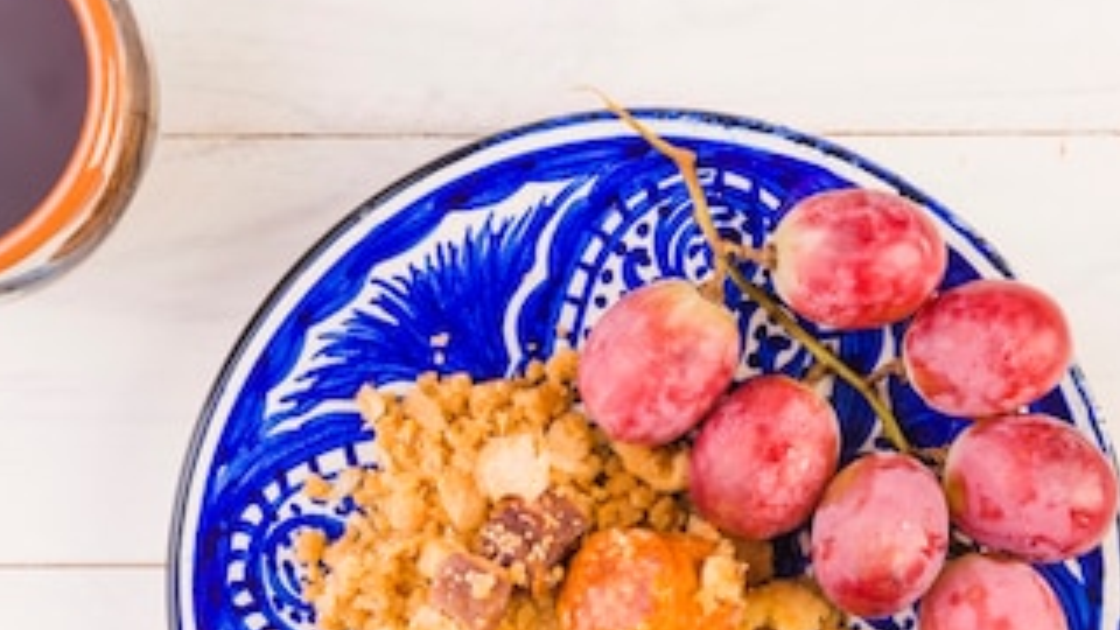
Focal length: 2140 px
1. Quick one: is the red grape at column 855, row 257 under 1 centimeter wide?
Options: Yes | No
No
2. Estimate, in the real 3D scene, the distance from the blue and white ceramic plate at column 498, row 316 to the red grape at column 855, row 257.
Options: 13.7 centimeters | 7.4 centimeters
7.4 centimeters
